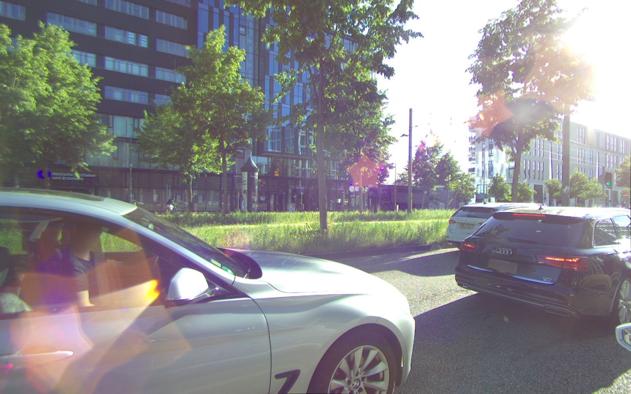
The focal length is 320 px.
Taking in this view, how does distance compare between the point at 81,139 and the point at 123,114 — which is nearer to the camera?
the point at 81,139

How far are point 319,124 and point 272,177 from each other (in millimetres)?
47537

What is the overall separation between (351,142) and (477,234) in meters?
17.4

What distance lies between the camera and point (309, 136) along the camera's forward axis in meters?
9.19

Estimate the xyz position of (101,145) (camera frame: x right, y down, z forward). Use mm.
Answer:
(-18601, -4450, 27811)

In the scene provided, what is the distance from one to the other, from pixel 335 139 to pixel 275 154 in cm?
2911

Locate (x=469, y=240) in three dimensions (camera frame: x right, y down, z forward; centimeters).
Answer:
(222, 58, 476)

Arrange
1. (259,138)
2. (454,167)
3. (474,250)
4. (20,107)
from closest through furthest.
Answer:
1. (474,250)
2. (20,107)
3. (259,138)
4. (454,167)

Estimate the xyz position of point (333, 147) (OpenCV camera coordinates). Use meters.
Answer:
(0.99, -3.22, 21.05)

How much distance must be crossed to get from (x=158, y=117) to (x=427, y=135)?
32.8 meters

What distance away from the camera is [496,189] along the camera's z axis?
5293 cm

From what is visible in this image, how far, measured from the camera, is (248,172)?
95.7 feet

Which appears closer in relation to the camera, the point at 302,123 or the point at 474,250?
the point at 474,250

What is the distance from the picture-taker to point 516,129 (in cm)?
1439

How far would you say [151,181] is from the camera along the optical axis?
39574 millimetres

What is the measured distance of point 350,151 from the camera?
23513 mm

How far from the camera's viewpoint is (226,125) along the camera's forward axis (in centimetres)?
1773

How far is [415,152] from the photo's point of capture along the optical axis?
43.4 metres

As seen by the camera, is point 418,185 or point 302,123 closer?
point 302,123

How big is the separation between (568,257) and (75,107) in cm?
3200

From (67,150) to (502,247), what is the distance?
2938 centimetres

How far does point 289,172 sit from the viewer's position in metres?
49.3

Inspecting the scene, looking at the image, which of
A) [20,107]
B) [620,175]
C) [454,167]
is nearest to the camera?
[20,107]
